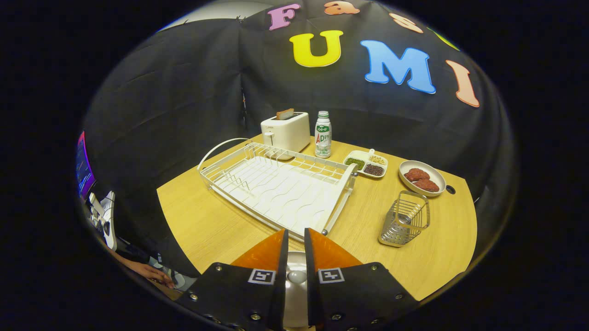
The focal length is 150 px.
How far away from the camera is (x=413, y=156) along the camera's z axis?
0.589 metres

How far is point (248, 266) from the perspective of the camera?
73 millimetres

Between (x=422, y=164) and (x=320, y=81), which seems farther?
(x=320, y=81)

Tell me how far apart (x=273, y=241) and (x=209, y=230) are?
270 mm

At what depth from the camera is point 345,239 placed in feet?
0.870

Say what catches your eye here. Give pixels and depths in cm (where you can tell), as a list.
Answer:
- bottle [323, 134]: 51.2 cm
- divided snack dish [366, 163]: 50.3 cm
- white plate [294, 306]
- white toaster [286, 132]: 49.4 cm
- white spoon [296, 276]
- metal wire basket [405, 218]

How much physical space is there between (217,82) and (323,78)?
2.216 feet

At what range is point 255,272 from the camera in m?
0.063

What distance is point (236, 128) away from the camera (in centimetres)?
100.0

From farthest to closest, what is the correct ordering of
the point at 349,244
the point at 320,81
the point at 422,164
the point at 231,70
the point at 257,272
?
the point at 231,70 → the point at 320,81 → the point at 422,164 → the point at 349,244 → the point at 257,272

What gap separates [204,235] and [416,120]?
2.958 ft

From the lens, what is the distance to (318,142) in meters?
0.537

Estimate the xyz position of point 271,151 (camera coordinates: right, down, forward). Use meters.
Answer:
(-0.098, -0.083, 0.524)

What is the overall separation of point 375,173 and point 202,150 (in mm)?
1000

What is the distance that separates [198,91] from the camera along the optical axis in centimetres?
64.7

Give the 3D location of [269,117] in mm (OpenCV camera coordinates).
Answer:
(-196, -410, 934)

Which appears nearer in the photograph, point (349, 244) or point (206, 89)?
point (349, 244)

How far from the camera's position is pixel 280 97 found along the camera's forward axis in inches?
31.60
